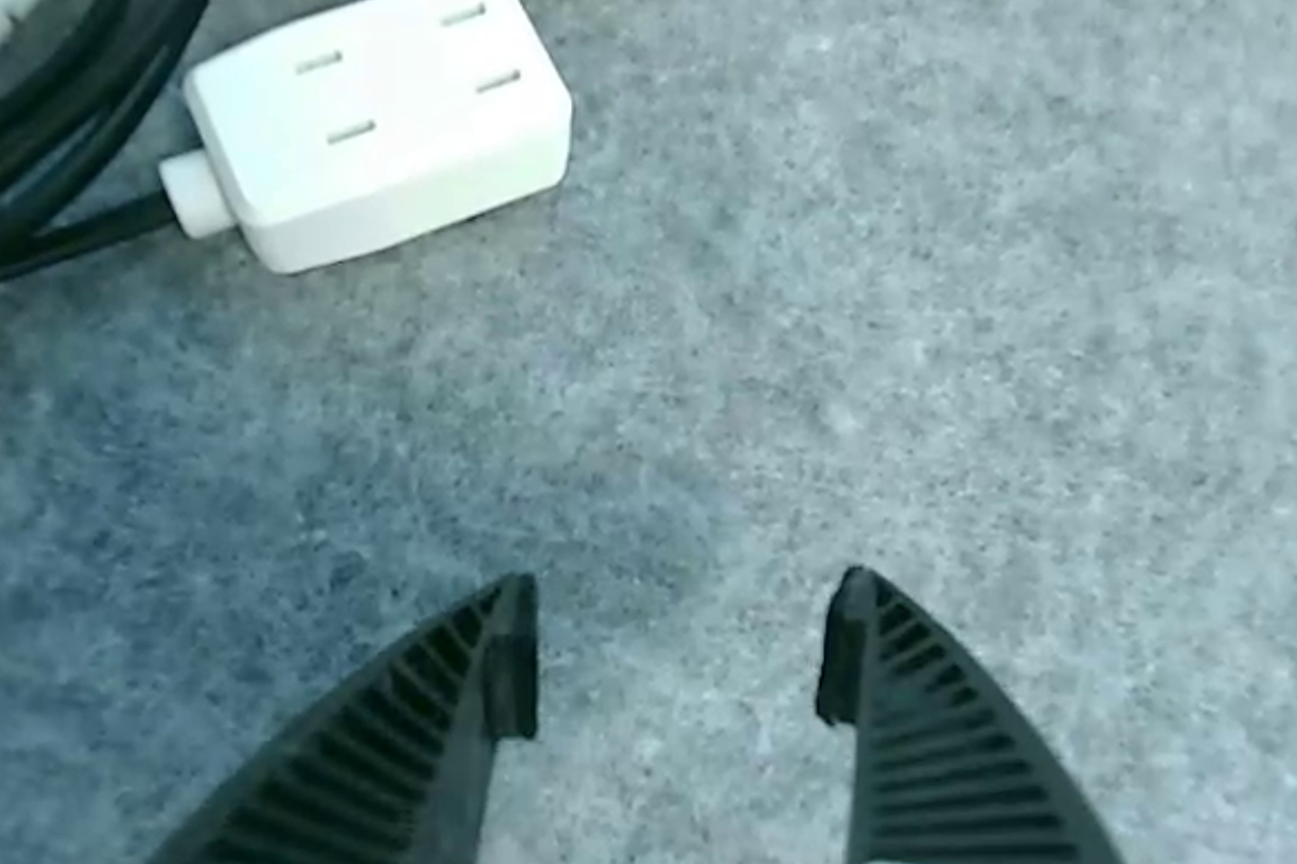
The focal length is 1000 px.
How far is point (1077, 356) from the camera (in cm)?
17.7
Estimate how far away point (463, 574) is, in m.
0.146
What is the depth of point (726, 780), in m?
0.146
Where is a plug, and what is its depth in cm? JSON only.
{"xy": [371, 123], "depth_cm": 14.0}
